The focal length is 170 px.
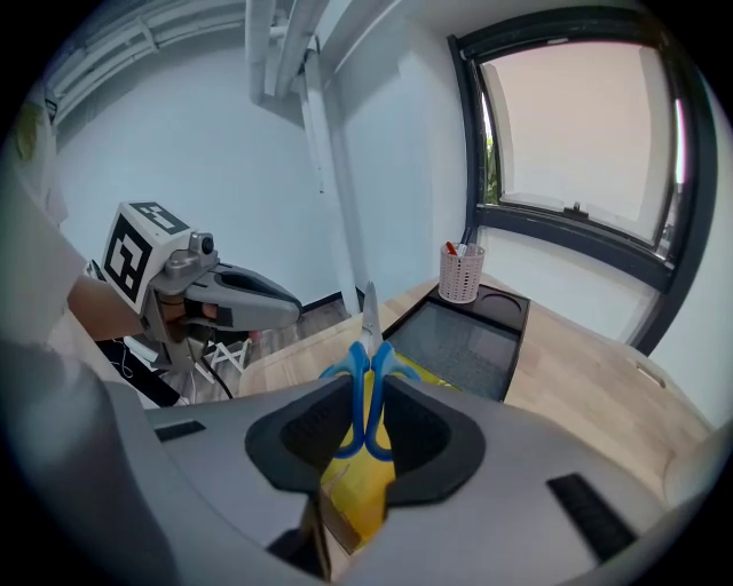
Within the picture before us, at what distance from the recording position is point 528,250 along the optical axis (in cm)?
60.2

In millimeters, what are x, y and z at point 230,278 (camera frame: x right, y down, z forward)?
(-149, -15, 158)

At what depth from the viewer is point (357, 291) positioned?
1809 mm

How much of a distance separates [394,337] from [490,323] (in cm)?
18.0

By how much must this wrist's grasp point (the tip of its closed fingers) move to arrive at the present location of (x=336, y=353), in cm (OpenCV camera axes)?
(-6.5, 8.2, 26.2)

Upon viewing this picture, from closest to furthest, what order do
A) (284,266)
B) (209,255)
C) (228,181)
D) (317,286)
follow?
1. (209,255)
2. (228,181)
3. (284,266)
4. (317,286)

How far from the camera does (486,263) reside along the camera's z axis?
834mm

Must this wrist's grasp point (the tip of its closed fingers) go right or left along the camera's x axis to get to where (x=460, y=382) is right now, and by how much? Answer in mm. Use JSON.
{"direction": "right", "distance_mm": 136}

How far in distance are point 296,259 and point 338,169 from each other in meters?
0.840

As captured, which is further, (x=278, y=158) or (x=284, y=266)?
(x=284, y=266)

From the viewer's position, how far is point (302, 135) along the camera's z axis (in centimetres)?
106.9

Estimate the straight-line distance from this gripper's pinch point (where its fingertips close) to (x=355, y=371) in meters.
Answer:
0.006

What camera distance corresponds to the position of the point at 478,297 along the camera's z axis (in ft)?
1.083

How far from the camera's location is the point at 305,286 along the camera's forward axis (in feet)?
5.453

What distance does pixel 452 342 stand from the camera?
0.269 meters

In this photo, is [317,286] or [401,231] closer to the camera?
[401,231]

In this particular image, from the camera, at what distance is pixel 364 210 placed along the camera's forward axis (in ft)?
3.658

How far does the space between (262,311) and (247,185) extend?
59.28 inches

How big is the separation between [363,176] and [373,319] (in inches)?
44.15

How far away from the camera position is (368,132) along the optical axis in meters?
0.749

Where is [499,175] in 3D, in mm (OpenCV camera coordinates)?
(668, -595, 657)

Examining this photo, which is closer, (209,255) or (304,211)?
(209,255)

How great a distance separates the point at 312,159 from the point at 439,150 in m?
0.890

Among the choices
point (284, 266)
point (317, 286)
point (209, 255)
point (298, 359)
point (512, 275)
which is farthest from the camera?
point (317, 286)

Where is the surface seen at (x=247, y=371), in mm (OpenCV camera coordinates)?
(-289, 189, 344)

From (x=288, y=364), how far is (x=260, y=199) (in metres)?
1.382

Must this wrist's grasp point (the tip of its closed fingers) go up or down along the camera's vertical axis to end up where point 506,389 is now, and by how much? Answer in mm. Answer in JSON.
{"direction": "down", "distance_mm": 73}
